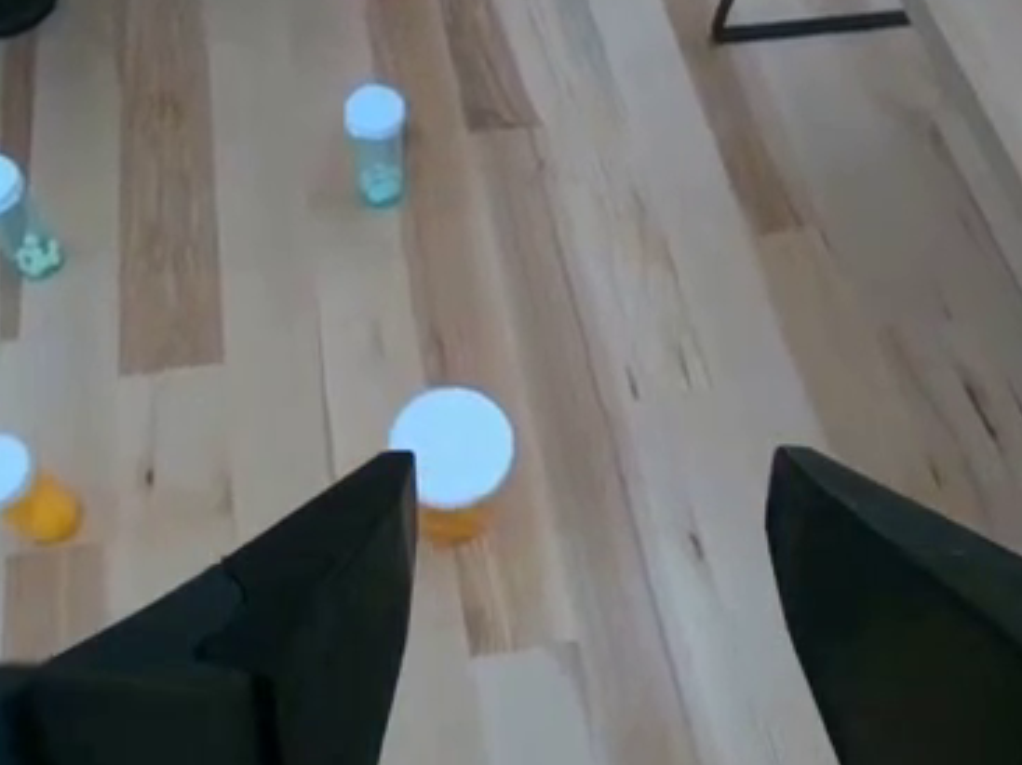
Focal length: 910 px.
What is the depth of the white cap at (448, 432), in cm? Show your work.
Actual size: about 4.6 cm
Opposite edges: (426, 391), (485, 499)
Apparent size = sqrt((485 - 426)^2 + (499 - 391)^2) = 123 px
Distance = focal length * actual size / apparent size = 910 * 4.6 / 123 = 34.0 cm
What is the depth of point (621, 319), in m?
0.434
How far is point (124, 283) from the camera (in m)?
0.422
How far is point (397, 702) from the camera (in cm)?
34.7
